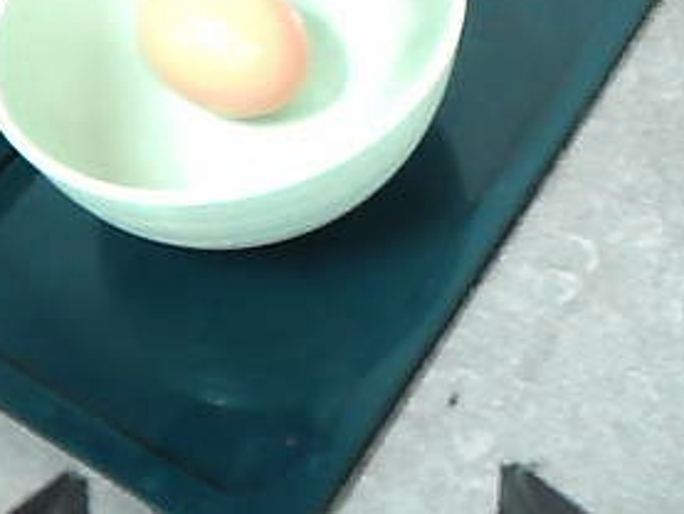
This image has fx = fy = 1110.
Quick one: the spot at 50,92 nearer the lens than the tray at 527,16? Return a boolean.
True
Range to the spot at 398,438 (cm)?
29.5 cm, roughly.
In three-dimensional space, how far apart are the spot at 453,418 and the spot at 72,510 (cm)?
I get 19.1 cm.
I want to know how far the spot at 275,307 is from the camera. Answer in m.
Its depth is about 0.317 m.
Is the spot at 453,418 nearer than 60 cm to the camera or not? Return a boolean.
True
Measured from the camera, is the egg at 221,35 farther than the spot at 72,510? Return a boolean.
True
